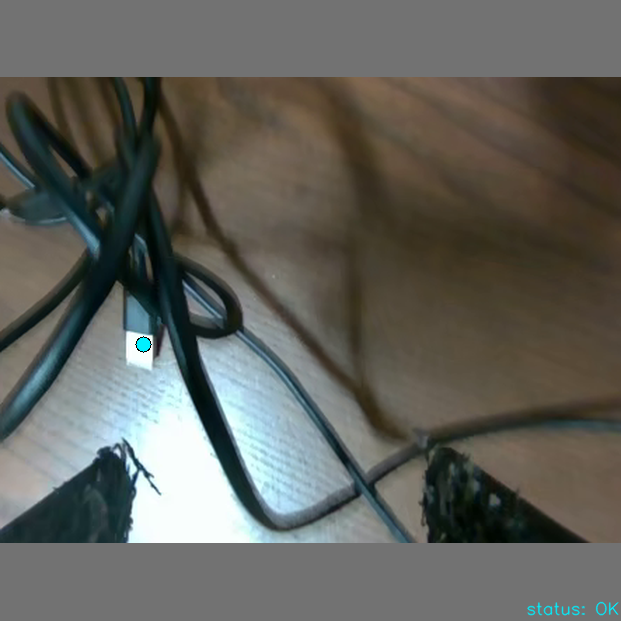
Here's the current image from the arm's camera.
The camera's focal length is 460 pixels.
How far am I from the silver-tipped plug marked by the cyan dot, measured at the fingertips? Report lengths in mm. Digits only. 111
